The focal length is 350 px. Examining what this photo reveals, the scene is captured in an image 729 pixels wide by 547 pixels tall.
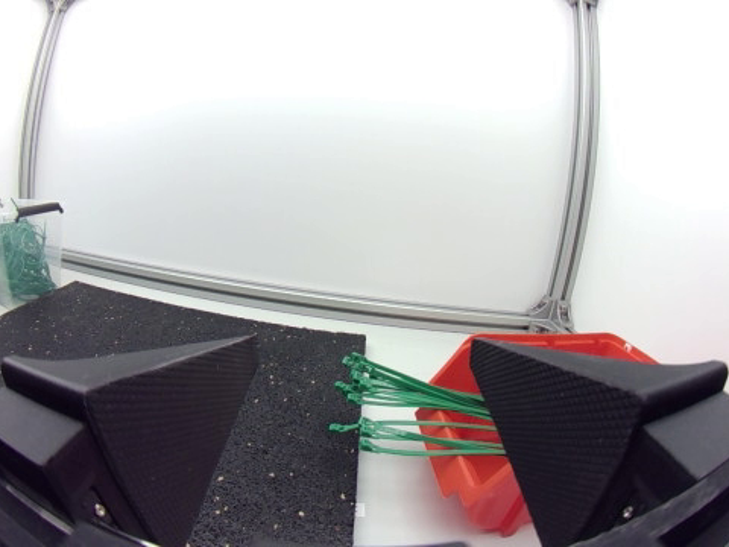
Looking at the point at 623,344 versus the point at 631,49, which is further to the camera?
the point at 631,49

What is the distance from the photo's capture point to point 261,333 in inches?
19.18

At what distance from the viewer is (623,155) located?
16.75 inches

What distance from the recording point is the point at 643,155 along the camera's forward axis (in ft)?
1.23

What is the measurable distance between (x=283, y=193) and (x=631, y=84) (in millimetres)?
652

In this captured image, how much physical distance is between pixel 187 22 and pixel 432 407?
807 millimetres

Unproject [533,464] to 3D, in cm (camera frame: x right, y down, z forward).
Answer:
(3.8, 4.4, 6.4)

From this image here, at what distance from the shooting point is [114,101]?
0.56 m

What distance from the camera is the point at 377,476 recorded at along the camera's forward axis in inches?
10.67

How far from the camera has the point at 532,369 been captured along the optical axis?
6.8cm

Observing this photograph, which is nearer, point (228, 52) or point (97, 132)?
point (228, 52)

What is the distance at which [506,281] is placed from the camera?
63.1 centimetres

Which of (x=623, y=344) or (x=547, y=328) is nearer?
(x=623, y=344)

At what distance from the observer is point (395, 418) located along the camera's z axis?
1.157ft

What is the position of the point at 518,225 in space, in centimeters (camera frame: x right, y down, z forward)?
(29.1, -8.8, 60.2)

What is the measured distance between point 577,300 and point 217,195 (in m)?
0.71

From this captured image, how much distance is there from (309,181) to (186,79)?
34.8 centimetres
